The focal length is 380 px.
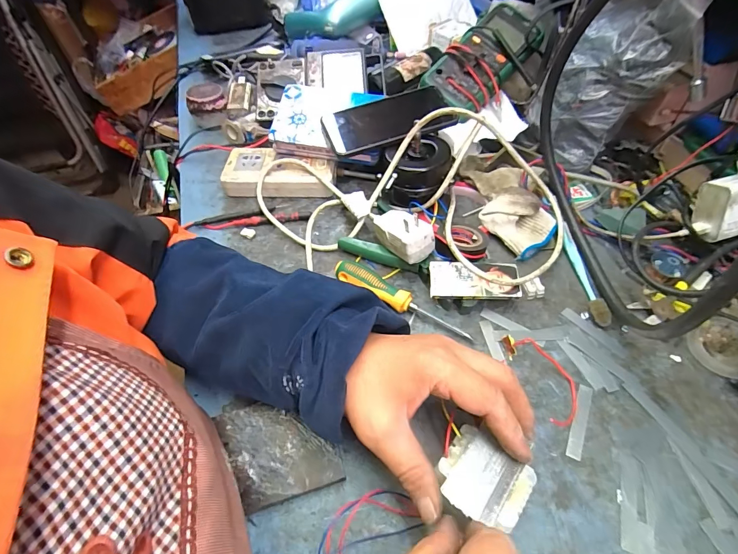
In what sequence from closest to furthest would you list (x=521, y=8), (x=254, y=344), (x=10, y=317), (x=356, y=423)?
(x=10, y=317) → (x=356, y=423) → (x=254, y=344) → (x=521, y=8)

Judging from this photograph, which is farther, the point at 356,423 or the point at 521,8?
the point at 521,8

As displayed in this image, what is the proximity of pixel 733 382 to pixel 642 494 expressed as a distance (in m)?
0.140

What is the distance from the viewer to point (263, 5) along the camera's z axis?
2.719 ft

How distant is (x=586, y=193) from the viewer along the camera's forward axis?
479 millimetres

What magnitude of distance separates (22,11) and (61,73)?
208 mm

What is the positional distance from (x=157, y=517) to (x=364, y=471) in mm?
155

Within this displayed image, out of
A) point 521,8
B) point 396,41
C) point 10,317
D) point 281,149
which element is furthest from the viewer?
point 396,41

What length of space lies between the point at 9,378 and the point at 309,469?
211 mm

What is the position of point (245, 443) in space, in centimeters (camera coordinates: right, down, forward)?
(-10.2, 13.7, 31.2)

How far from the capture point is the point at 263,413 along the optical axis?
32.6 cm

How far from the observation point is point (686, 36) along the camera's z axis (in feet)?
1.191

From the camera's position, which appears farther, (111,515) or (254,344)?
(254,344)

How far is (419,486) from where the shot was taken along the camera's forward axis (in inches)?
9.44

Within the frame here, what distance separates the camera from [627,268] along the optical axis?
16.39 inches

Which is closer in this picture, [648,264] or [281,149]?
[648,264]

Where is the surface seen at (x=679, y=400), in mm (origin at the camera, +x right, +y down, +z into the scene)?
(270, 107, 329)

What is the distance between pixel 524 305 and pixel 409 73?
43.6 centimetres

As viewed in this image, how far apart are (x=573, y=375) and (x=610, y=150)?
0.340 meters

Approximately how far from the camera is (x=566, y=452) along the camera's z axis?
0.309 metres

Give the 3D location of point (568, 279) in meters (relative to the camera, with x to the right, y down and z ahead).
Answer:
(0.216, 0.003, 0.410)

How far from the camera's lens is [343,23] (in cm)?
73.3

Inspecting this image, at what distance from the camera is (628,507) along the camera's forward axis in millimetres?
283
